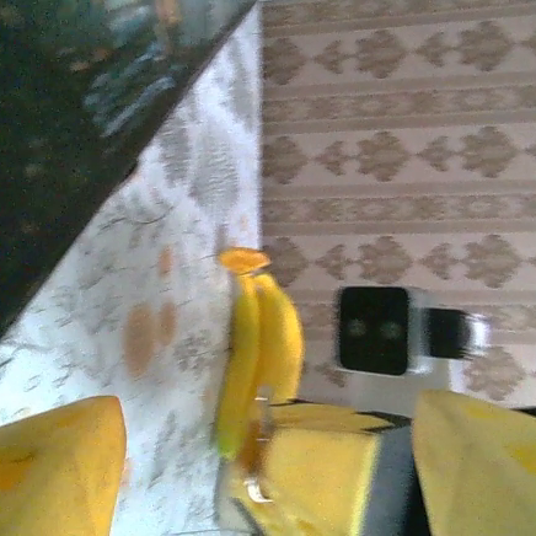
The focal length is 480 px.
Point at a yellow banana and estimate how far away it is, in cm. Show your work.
Location: (245, 327)
Edges: (228, 459), (253, 281)
Size in pixels = √((253 - 228)² + (459 - 281)²) = 180 px
True size ≈ 15.3 cm
Distance = focal length · true size / size in pixels = 480 · 15.3 / 180 = 40.8 cm
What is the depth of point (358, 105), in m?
0.65
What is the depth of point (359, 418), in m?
0.18
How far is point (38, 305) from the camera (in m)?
0.18
